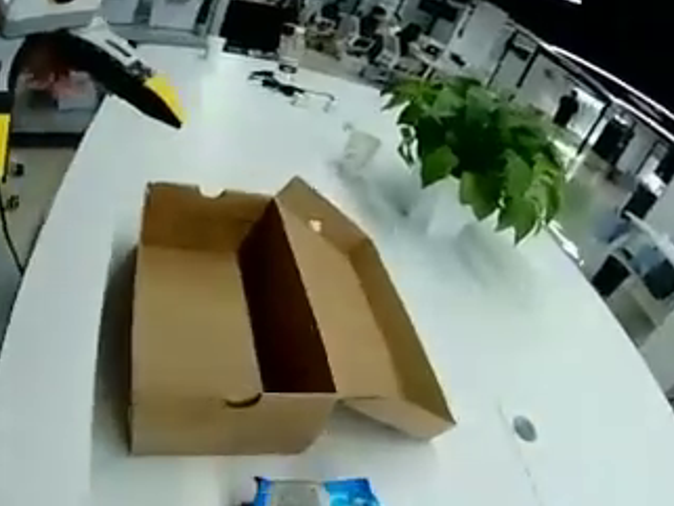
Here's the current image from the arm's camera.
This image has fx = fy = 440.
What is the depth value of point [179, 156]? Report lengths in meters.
It's 0.74 meters away.

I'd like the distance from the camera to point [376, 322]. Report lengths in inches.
Roughly 21 inches from the viewpoint.

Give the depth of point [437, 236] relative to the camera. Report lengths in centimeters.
The depth is 84 centimeters.

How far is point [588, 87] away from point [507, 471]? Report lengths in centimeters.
Just about 619 centimeters.

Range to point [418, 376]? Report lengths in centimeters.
That's 46 centimeters.

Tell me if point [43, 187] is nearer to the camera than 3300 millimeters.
Yes

